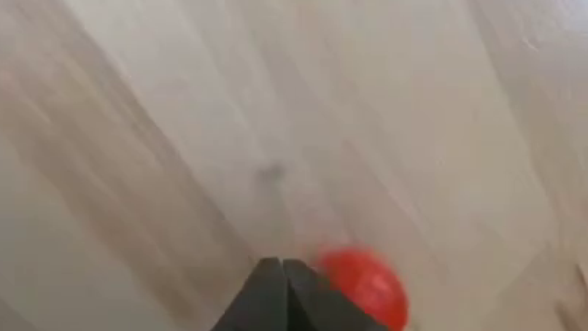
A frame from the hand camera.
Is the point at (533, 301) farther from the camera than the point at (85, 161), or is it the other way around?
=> The point at (533, 301).
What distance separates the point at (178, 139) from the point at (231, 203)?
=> 21 millimeters.
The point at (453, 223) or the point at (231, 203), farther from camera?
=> The point at (453, 223).
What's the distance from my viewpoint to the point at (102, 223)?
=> 102 millimeters.
